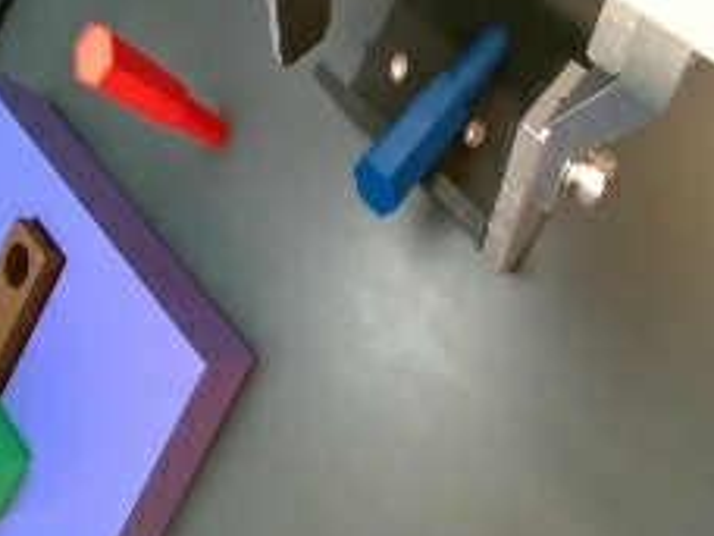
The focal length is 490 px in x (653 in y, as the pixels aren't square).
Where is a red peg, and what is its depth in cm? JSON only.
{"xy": [108, 61], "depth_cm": 21.7}
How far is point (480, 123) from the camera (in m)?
0.255
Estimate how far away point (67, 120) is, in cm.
35.4
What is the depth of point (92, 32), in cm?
22.2
